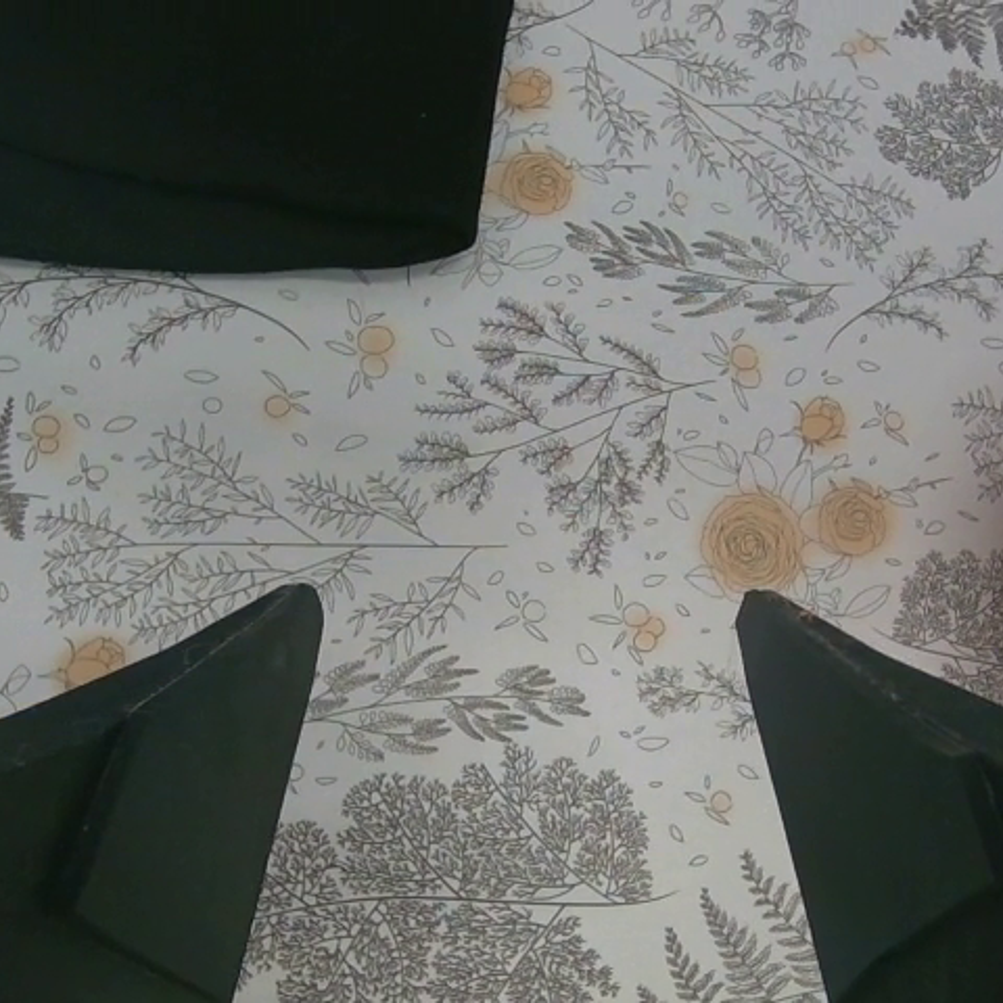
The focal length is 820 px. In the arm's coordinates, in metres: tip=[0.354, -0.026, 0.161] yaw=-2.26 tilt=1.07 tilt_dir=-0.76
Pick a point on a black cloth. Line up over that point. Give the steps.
Black cloth: at (126, 134)
Where the gripper would land: (476, 635)
Offset right in the image ≈ -0.128 m
Offset up in the image ≈ 0.169 m
Image right, in the arm's axes = (cos(yaw), sin(yaw)) = (cos(-2.26), sin(-2.26)) = (-0.636, -0.772)
Image up, in the arm's axes = (-sin(yaw), cos(yaw)) = (0.772, -0.636)
Move = offset right × image right + offset up × image up = -0.128 × (-0.636, -0.772) + 0.169 × (0.772, -0.636) = (0.212, -0.009) m
Goal = tip + move = (0.354, -0.026) + (0.212, -0.009) = (0.566, -0.035) m
Distance to move = √(0.212² + (-0.009)²) = 0.212 m
Already lined up (within 0.02 m)? 0.212 ≥ 0.02, so no
